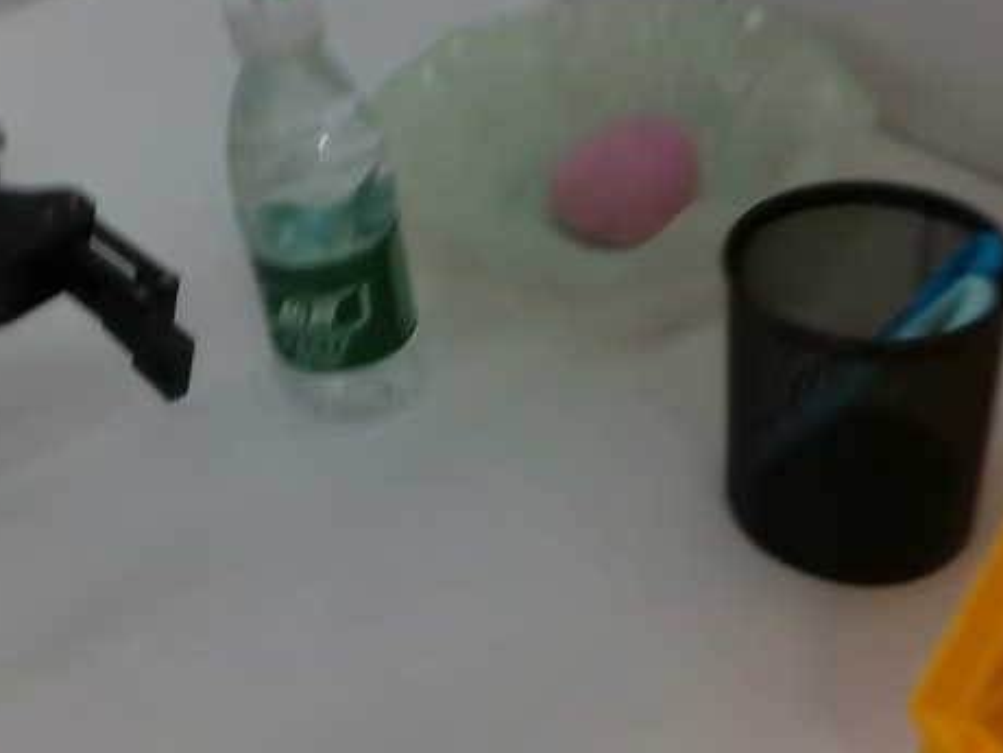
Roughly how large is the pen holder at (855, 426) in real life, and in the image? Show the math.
Actual span ≈ 12.7 cm
Edge pixels: (873, 184), (873, 583)
Span in the image = 583 − 184 = 399 px
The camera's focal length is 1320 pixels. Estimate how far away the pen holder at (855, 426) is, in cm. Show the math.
Depth = focal length × actual span ÷ span in the image = 1320 × 12.7 ÷ 399 = 42.0 cm
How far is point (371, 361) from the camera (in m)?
0.51
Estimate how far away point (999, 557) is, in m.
0.31
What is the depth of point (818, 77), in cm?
59.0
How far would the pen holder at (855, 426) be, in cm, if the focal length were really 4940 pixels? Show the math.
Depth = focal length × actual span ÷ span in the image = 4940 × 12.7 ÷ 399 = 157.2 cm
